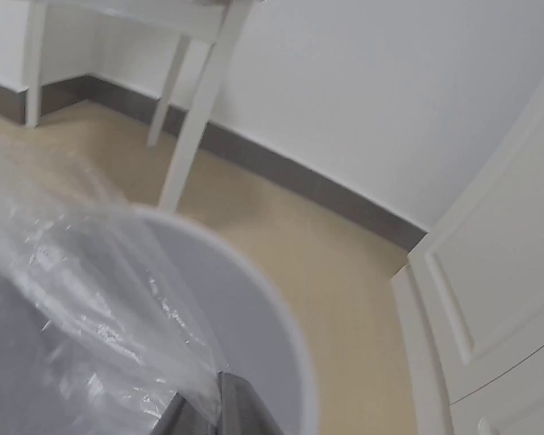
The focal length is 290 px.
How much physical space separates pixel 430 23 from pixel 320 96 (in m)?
0.346

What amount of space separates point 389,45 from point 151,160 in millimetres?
680

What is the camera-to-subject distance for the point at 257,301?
208 millimetres

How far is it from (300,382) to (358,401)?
0.384 m

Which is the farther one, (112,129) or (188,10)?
(112,129)

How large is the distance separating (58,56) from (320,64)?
2.257 ft

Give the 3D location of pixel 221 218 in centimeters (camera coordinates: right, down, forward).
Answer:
(-11.2, 0.1, 65.7)

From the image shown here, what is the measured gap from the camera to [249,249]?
62.2 centimetres

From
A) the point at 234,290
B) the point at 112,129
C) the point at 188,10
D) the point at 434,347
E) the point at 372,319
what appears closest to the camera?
the point at 234,290

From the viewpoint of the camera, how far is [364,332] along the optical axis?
592 mm

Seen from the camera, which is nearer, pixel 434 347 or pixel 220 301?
pixel 220 301

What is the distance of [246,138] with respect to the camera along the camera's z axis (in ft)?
2.757

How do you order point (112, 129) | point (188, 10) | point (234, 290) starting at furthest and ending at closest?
1. point (112, 129)
2. point (188, 10)
3. point (234, 290)

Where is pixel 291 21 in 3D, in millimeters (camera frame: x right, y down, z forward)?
(66, -492, 674)

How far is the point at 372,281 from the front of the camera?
29.55 inches

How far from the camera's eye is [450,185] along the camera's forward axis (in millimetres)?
855

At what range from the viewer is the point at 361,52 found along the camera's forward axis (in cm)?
69.8

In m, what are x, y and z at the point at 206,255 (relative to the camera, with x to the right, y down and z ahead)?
(-0.050, 0.029, 0.221)

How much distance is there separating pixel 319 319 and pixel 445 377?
0.258 meters

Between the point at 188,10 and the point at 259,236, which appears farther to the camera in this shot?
the point at 259,236

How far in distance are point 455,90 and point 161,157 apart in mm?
815

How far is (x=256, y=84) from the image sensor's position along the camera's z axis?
76.2 centimetres

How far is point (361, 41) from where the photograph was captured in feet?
2.249
